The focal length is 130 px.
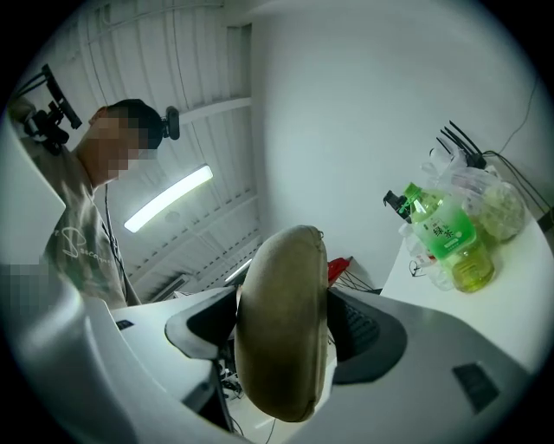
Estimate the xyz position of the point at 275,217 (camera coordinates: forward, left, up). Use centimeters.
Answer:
(264.7, 8.6, 16.0)

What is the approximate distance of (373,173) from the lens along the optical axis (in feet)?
2.675

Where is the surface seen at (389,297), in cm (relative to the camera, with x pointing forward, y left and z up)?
(39.6, -44.7, -29.2)

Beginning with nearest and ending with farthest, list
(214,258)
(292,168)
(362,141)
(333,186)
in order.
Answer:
(362,141)
(333,186)
(292,168)
(214,258)

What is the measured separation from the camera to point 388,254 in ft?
3.534

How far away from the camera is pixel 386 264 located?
45.23 inches

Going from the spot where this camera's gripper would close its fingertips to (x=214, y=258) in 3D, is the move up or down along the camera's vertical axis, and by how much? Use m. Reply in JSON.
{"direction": "down", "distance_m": 0.928}

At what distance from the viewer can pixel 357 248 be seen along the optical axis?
4.534 feet

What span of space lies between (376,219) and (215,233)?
296.1cm

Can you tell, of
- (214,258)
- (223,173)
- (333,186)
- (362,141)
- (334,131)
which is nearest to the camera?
(362,141)

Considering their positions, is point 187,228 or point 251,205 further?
point 251,205

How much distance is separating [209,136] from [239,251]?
3353 millimetres

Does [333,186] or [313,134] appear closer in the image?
[313,134]

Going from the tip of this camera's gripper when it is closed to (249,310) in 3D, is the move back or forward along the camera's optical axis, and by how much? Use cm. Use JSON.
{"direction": "back", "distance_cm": 3.6}

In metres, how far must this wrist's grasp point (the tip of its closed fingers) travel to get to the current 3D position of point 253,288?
0.035

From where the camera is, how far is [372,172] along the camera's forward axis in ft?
2.673

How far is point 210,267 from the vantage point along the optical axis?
140.91 inches

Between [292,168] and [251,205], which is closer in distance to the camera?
[292,168]

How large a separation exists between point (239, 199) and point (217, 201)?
1.485 feet

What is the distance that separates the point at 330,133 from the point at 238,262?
16.327 ft

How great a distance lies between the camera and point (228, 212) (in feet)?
7.944

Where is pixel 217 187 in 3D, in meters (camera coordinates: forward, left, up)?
(2.044, 1.054, 0.633)

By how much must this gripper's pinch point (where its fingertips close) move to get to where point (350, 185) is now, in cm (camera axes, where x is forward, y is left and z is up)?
(93.0, -62.1, 40.3)

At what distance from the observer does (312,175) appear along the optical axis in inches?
51.42

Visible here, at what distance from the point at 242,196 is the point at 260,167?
2.703ft

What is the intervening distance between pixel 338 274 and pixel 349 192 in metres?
0.977

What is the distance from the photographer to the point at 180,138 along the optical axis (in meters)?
1.117
